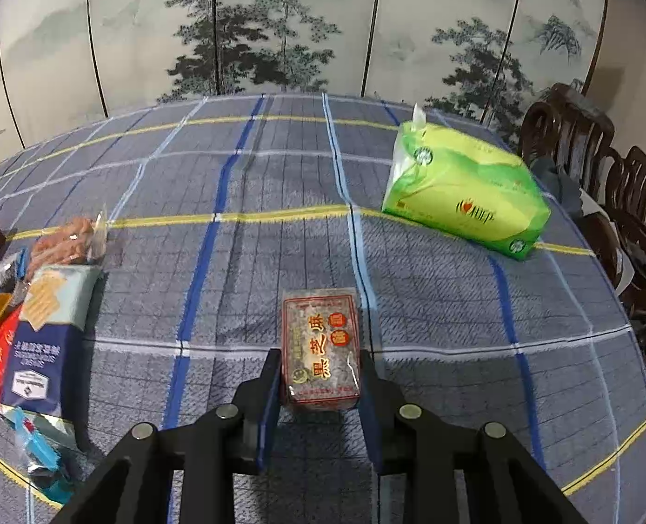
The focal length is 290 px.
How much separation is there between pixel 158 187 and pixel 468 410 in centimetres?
29.6

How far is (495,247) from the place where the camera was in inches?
7.97

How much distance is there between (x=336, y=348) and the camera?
10.6cm

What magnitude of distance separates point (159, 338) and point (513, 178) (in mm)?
268

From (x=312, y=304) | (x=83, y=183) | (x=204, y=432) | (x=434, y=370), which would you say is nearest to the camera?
(x=204, y=432)

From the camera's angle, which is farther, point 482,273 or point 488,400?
point 482,273

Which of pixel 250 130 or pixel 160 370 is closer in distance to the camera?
pixel 160 370

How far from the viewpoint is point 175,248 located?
0.597 ft

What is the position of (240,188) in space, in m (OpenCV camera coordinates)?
(-0.069, -0.063, 0.231)

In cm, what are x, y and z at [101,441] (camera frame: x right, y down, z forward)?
(-11.6, 9.1, 9.2)

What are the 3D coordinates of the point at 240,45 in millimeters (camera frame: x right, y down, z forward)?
(-247, -677, 671)

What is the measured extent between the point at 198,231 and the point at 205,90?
84.8 cm

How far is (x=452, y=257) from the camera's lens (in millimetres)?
190

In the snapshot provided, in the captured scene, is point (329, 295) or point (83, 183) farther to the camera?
point (83, 183)

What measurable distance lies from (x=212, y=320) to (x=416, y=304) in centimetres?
12.0

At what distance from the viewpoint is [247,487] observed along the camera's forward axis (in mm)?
94

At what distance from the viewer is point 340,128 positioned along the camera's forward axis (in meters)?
0.335

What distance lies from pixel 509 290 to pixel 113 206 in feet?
1.115

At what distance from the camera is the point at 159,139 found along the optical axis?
30.4 cm

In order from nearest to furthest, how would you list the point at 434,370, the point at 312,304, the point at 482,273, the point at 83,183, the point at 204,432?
the point at 204,432
the point at 312,304
the point at 434,370
the point at 482,273
the point at 83,183

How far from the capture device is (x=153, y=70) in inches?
26.46

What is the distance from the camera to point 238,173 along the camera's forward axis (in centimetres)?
24.7
